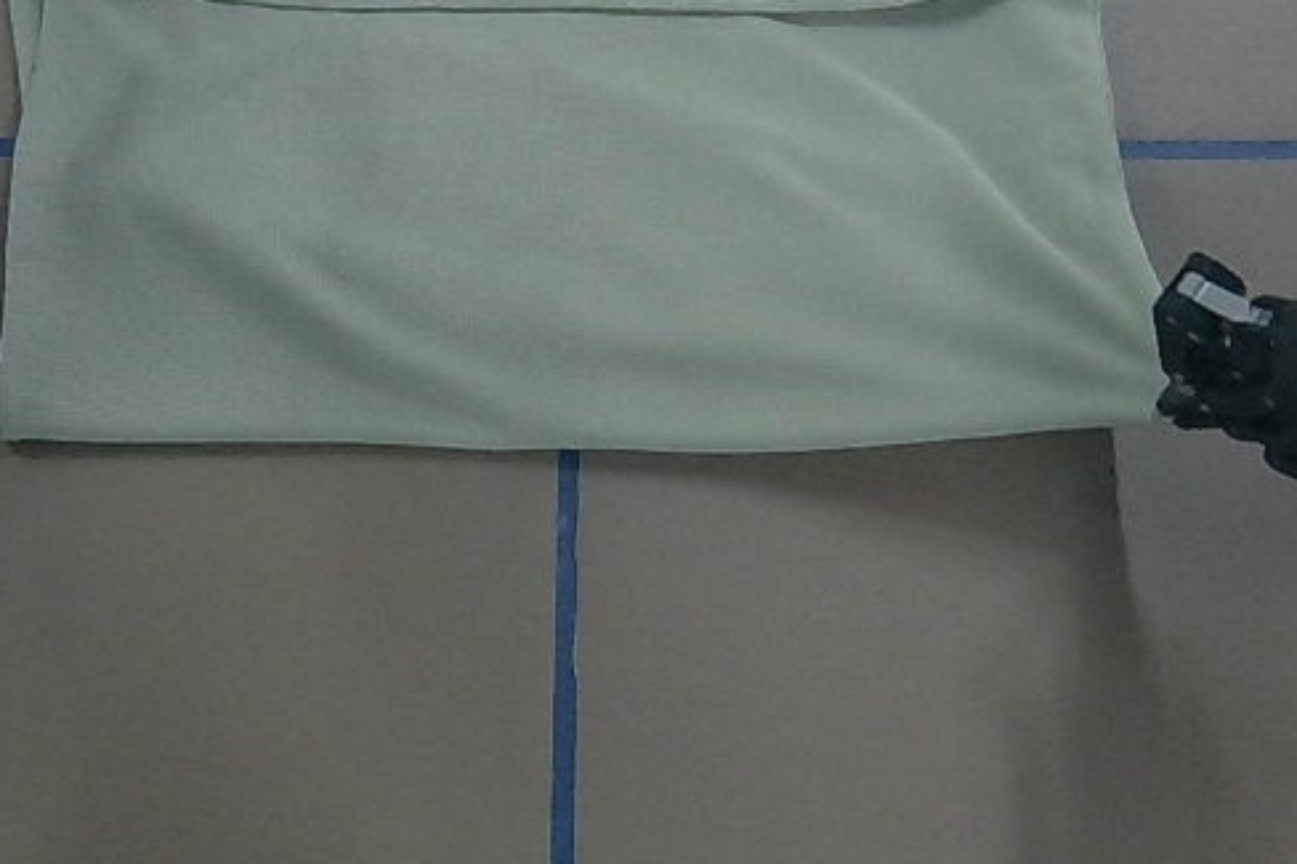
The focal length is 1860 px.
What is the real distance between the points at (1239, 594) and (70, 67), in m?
0.591
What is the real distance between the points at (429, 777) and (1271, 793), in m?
0.360
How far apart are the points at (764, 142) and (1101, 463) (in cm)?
21.5
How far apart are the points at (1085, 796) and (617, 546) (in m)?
0.228
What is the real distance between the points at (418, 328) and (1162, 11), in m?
0.406
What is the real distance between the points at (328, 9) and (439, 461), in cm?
23.8
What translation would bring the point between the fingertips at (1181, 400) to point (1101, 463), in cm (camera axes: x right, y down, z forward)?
-1.5, 3.0, 7.2
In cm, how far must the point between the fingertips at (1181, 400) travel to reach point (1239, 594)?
10.7
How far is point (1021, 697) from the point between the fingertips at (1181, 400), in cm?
14.7
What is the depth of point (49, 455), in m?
0.841
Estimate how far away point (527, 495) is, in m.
0.836
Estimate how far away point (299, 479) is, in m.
0.841
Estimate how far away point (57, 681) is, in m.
0.807
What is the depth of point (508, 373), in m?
0.845
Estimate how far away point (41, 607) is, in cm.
82.0
